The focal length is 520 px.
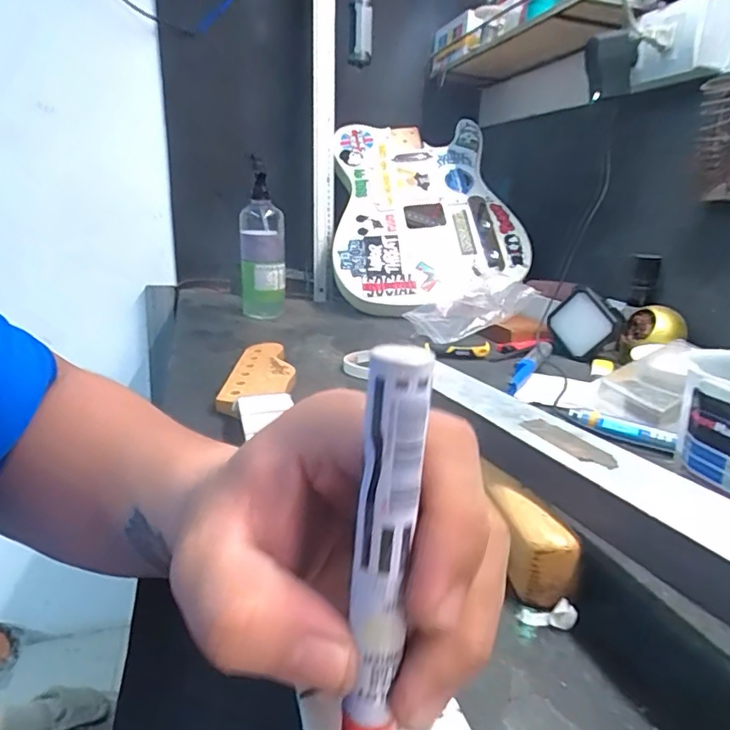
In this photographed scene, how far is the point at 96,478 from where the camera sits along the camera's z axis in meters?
0.269

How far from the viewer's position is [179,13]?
91.3 centimetres

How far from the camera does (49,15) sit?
80.0cm

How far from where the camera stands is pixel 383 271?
850 mm

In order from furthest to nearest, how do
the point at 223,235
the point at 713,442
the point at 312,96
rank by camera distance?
the point at 223,235
the point at 312,96
the point at 713,442

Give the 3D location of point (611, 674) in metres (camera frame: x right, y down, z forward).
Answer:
(0.107, 0.135, 0.228)

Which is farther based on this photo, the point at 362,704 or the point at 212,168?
the point at 212,168

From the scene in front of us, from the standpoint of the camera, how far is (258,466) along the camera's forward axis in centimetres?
16.1

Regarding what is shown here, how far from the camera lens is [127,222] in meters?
0.940

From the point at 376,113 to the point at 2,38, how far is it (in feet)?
2.152

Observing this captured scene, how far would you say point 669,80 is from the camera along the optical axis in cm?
62.7

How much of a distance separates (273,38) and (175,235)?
1.341 ft

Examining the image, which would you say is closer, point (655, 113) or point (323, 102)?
point (655, 113)

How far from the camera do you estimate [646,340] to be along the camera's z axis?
2.033ft

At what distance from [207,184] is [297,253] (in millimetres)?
215

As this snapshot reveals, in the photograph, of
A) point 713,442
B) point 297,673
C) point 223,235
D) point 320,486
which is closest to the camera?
point 297,673

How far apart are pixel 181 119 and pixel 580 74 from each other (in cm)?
68.8

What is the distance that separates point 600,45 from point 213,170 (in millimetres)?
674

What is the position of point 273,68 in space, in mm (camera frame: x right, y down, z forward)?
(-173, -560, 985)

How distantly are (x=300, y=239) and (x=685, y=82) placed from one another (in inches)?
25.01

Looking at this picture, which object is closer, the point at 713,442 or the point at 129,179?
the point at 713,442

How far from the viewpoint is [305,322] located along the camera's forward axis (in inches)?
31.05

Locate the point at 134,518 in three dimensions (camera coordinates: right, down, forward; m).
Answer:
(-0.105, 0.070, 0.238)
